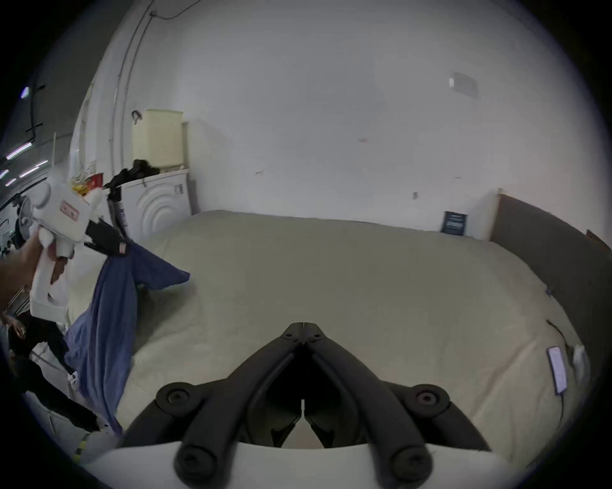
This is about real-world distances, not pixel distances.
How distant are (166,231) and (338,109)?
3.966 ft

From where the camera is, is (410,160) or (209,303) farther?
(410,160)

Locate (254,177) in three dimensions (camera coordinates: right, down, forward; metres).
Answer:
(-0.344, -0.453, 1.133)

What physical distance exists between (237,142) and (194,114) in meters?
0.570

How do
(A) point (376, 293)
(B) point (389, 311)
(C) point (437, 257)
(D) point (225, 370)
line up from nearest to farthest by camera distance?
(D) point (225, 370) < (B) point (389, 311) < (A) point (376, 293) < (C) point (437, 257)

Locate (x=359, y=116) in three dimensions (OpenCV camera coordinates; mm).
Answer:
(299, -720, 818)

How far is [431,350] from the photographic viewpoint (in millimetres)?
262

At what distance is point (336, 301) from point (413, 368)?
0.231 m

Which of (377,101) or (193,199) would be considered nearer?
(377,101)

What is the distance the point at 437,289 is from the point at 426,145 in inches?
32.35

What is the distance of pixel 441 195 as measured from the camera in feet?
2.803

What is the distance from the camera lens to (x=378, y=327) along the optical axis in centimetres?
33.6

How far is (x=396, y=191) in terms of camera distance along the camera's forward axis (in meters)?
0.932

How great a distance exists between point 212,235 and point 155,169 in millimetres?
730

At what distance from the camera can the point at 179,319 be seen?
0.327m

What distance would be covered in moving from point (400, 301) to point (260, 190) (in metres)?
1.059

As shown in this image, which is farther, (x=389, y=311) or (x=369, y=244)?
(x=369, y=244)

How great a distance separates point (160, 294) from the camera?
389 mm

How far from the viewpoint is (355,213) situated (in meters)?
1.048

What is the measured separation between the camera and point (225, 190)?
4.040 feet

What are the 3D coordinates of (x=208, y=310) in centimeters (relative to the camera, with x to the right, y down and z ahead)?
(-22.6, 15.4, 36.6)

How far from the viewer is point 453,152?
0.728 m

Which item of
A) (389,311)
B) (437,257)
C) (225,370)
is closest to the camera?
(225,370)
